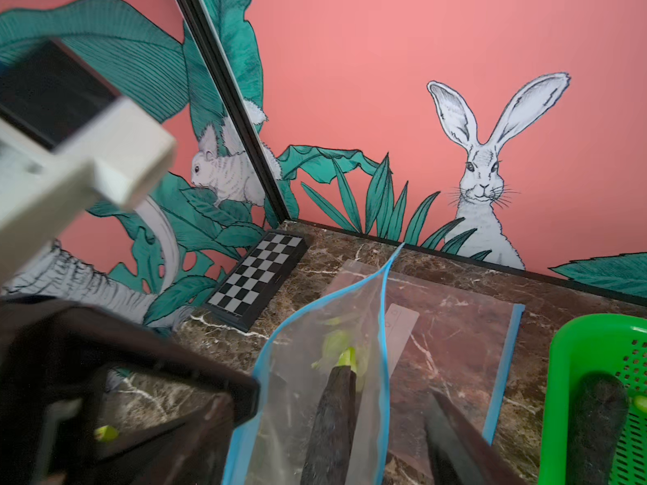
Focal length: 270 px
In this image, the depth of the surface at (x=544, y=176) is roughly 39 cm.
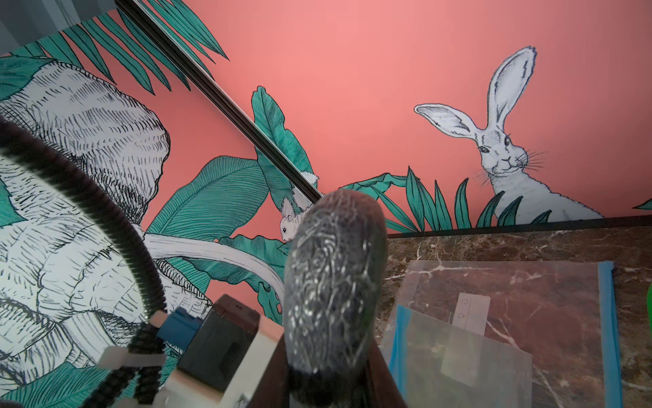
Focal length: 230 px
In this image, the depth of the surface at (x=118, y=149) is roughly 56 cm.
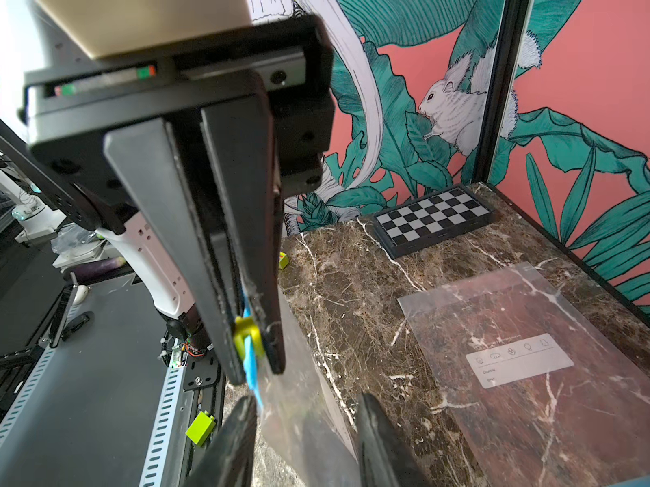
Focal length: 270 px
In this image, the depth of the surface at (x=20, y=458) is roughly 46 cm.
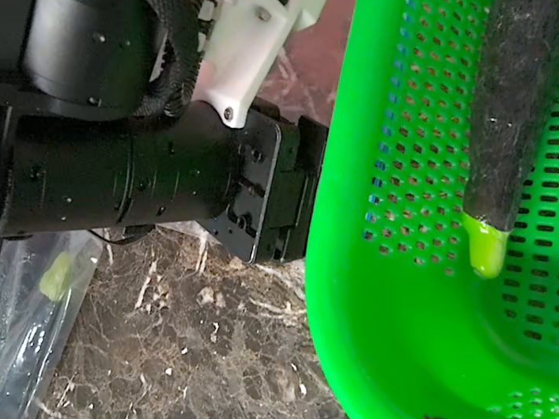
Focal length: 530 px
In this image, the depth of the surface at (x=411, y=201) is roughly 25 cm.
